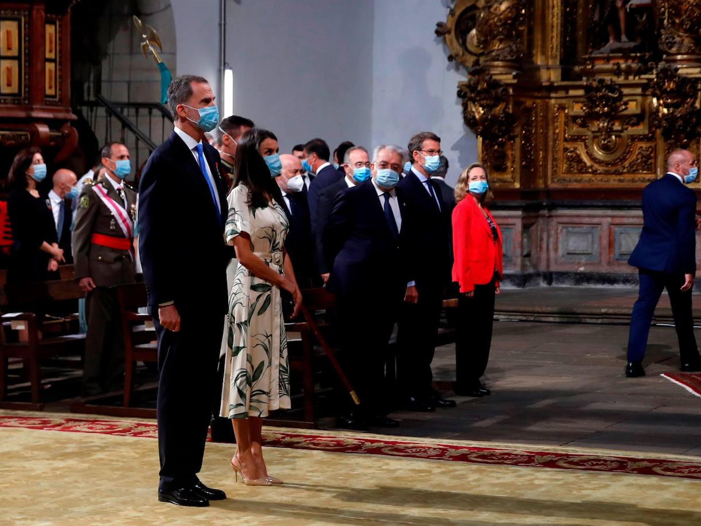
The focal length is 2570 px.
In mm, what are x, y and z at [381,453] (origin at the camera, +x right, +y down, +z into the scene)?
(150, 917, 12382)

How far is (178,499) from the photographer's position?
398 inches

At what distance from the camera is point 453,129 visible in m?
33.8

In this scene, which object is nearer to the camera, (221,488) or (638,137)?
(221,488)

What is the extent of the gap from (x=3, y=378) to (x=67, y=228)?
20.0 ft

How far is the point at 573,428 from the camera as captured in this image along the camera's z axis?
1385 cm

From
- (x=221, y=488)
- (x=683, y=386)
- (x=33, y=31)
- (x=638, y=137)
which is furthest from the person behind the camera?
(x=638, y=137)

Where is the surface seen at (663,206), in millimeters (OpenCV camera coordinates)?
(2195, -393, 18010)

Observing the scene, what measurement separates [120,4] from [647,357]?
11712 mm

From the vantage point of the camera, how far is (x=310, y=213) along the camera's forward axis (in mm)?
20673

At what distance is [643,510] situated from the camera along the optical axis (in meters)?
9.98

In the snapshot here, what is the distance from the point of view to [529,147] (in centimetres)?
3098

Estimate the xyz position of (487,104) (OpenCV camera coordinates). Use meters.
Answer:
(1.60, -1.86, 30.07)

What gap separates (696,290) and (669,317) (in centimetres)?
433

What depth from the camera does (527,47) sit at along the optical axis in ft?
102

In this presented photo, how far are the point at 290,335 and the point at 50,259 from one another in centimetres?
385

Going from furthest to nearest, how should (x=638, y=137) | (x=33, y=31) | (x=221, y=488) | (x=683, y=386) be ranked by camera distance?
(x=638, y=137) > (x=33, y=31) > (x=683, y=386) > (x=221, y=488)

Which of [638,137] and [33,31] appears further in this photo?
[638,137]

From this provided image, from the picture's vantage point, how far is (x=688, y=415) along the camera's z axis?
579 inches

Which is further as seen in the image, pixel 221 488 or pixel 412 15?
pixel 412 15

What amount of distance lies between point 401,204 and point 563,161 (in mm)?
16435

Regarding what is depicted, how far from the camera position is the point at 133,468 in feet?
38.1

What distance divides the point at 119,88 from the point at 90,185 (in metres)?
13.8
